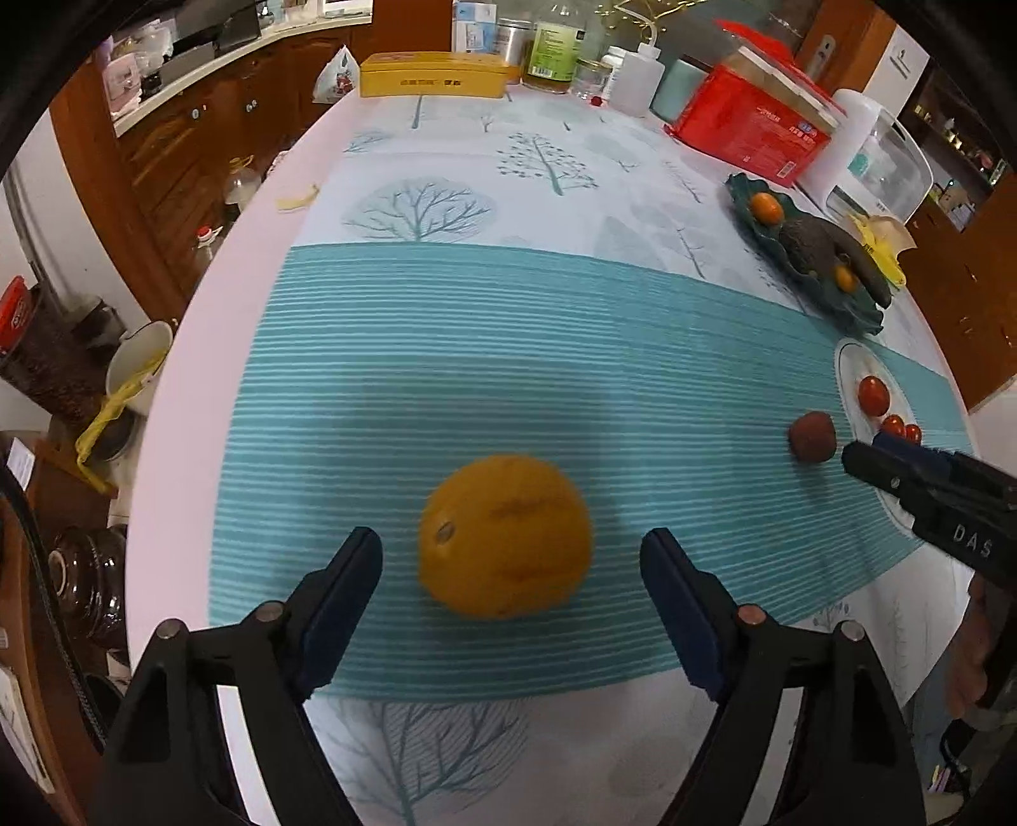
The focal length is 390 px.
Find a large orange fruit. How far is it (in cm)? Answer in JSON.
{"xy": [506, 537], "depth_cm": 10.3}
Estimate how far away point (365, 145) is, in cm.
25.9
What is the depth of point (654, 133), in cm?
39.6
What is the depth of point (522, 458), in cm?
11.6
